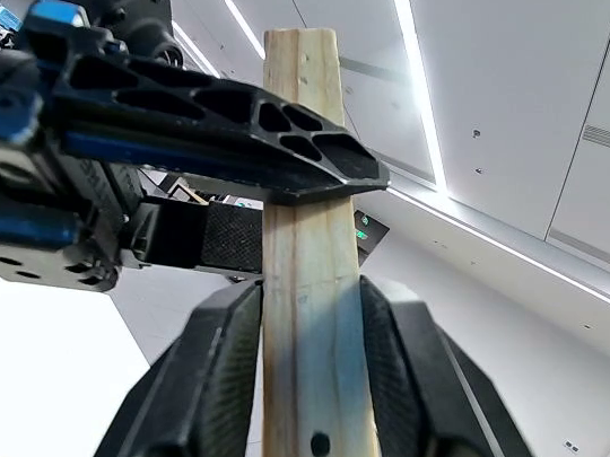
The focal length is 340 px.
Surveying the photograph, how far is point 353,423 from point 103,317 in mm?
760

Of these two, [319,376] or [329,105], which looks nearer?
[319,376]

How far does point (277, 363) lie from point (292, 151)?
58 millimetres

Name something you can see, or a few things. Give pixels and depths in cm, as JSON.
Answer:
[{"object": "short crossbar", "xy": [313, 323], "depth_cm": 9.5}]

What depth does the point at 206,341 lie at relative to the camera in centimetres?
6.7

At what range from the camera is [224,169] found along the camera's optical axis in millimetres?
94

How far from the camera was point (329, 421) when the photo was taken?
8.5 centimetres

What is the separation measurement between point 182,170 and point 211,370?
5.3 centimetres

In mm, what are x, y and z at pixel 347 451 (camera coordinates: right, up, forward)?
(11, -56, 82)

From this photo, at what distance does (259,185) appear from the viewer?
0.097 meters

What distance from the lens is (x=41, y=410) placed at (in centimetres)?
43.9

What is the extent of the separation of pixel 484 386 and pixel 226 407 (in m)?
0.048

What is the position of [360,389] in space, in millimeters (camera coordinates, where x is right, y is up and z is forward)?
(15, -43, 87)

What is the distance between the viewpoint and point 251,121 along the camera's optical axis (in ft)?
0.308

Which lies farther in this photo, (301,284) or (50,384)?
(50,384)

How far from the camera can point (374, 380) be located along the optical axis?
0.082 meters

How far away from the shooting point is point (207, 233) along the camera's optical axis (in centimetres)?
16.3
